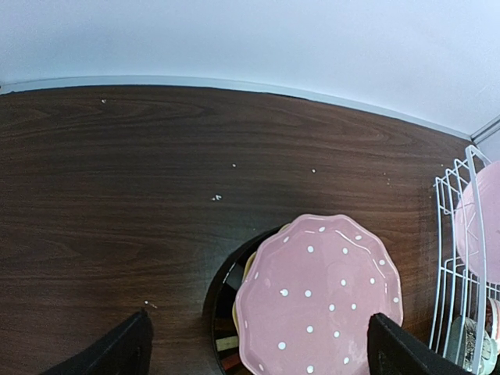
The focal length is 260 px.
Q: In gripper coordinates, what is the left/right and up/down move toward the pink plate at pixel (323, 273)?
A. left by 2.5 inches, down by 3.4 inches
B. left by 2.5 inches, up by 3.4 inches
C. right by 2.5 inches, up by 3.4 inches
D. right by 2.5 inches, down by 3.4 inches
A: D.
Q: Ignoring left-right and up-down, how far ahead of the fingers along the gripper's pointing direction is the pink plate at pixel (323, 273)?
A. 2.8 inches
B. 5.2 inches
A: B.
